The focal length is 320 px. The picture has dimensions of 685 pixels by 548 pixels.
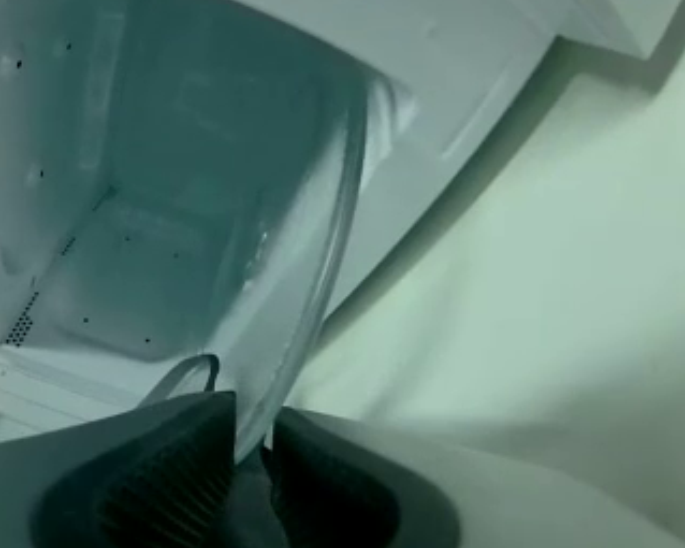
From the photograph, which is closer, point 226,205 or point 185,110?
point 185,110

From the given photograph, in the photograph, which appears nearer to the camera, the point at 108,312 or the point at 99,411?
the point at 99,411

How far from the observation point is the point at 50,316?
21.5cm

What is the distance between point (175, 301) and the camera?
31.8 centimetres

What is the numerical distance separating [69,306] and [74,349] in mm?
46

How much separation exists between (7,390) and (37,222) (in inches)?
5.62

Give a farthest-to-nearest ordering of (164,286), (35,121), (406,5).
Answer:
(164,286) → (35,121) → (406,5)

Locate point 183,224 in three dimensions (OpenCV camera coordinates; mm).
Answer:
(-198, -61, 370)

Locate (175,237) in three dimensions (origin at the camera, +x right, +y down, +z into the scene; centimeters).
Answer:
(-20.2, -4.2, 35.7)

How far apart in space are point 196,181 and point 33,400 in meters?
0.283

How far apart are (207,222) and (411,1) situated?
0.368 meters

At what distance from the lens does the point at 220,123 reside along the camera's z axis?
29.6cm

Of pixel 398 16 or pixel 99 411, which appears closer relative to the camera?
pixel 398 16

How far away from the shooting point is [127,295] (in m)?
0.284

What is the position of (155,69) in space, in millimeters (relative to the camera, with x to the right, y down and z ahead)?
(-171, -196, 239)

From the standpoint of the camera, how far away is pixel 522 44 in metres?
0.078

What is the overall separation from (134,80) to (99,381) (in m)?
0.288

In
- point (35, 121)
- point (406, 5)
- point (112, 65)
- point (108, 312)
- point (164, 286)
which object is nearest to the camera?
point (406, 5)

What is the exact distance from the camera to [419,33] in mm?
76

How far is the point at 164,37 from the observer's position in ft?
0.718

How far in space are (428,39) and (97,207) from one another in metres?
0.381

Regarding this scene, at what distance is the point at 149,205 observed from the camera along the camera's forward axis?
1.146 ft

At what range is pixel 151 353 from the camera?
26.7 cm
